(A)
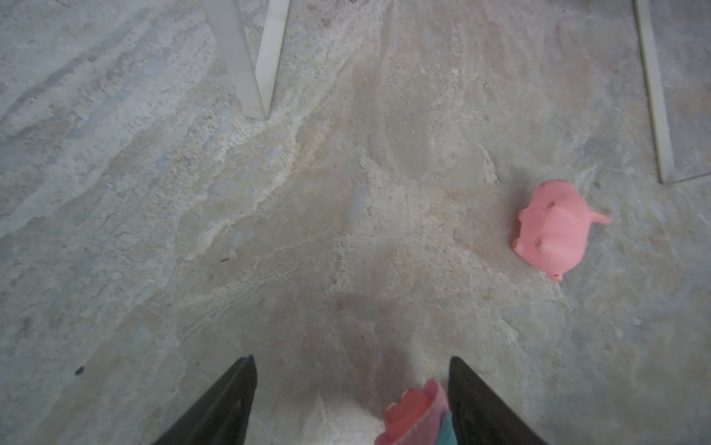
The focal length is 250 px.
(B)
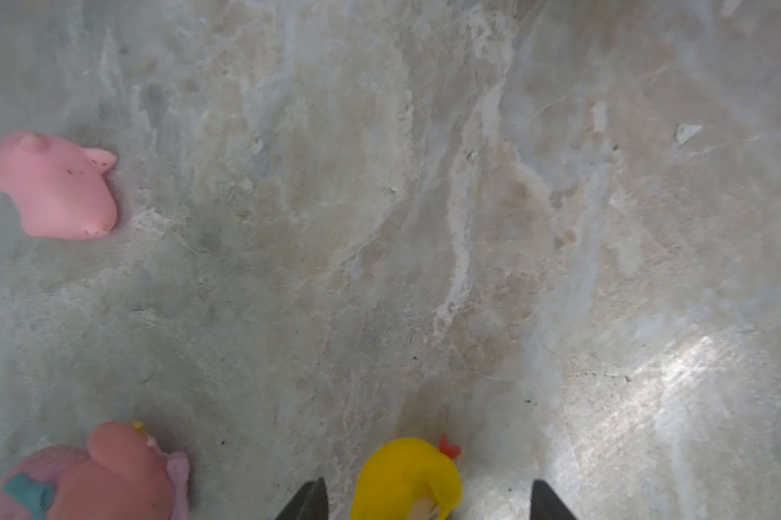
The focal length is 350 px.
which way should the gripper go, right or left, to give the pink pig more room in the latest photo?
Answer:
Right.
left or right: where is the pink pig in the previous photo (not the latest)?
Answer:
Right.
